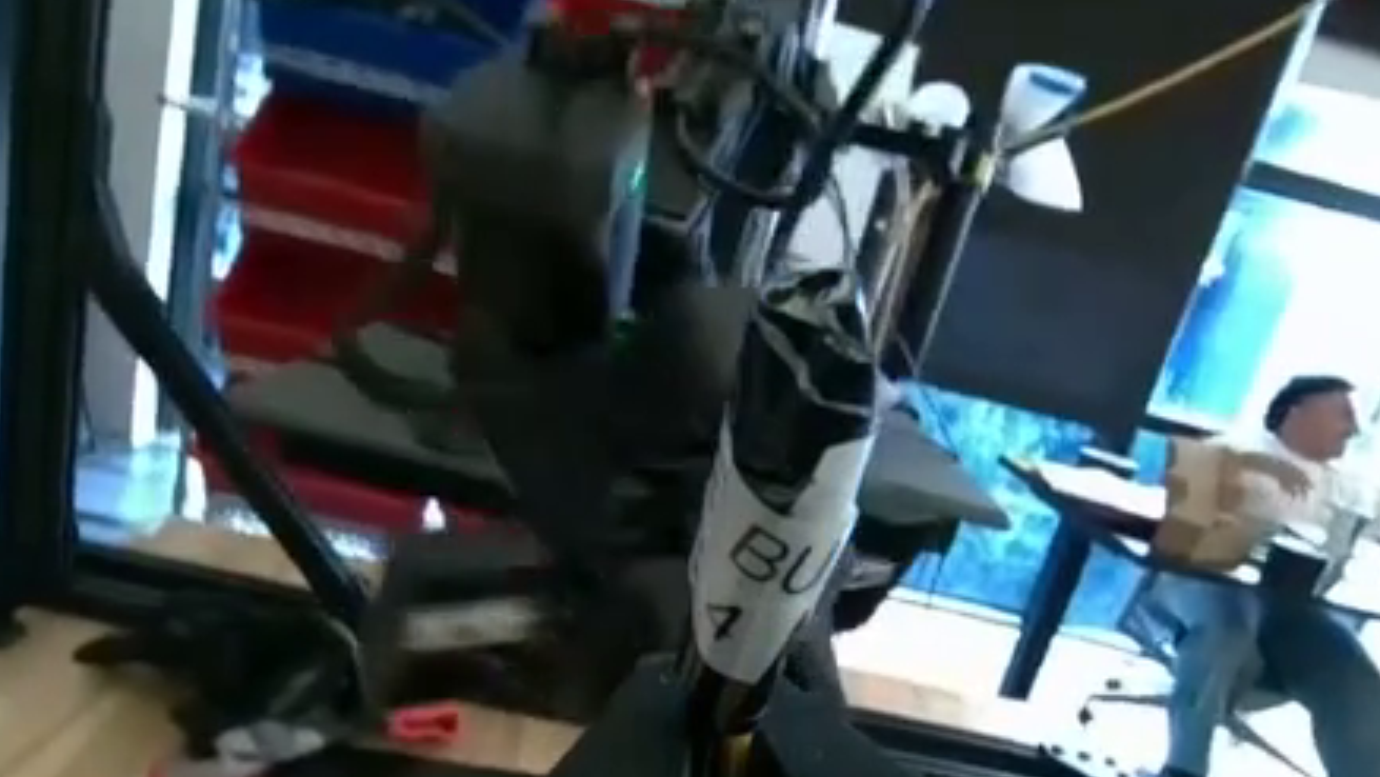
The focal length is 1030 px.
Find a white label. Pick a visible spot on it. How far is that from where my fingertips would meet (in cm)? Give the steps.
Where the fingertips would meet: pixel (709, 701), depth ≈ 10.9 cm
White label: pixel (768, 548), depth ≈ 7.7 cm
Ahead = object depth - fingertip depth = 7.7 - 10.9 = -3.2 cm
Right of the fingertips ≈ 0.1 cm
Down from the fingertips ≈ -1.7 cm
Total distance = sqrt(ahead^2 + right^2 + down^2) = sqrt((-3.2)^2 + 0.1^2 + (-1.7)^2) = 3.6 cm
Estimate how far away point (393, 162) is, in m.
2.13
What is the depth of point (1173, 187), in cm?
300.1
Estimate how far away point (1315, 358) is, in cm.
328.3
